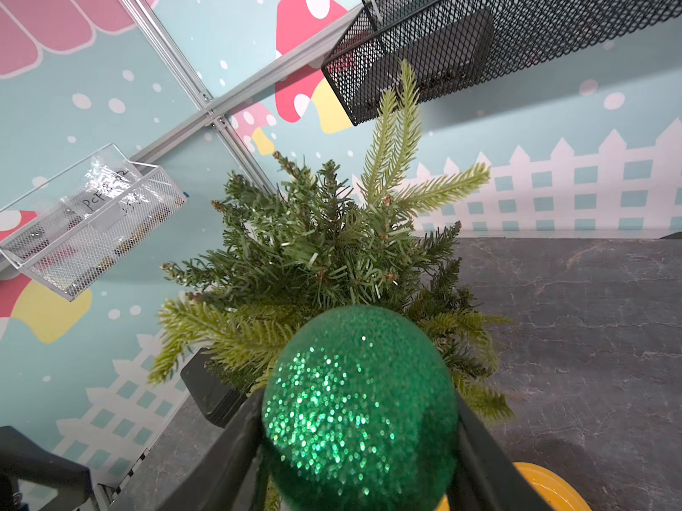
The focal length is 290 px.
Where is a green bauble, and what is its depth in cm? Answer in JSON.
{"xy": [360, 416], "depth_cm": 7.4}
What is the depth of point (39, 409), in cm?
54.4
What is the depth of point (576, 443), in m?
0.322
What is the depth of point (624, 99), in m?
0.383
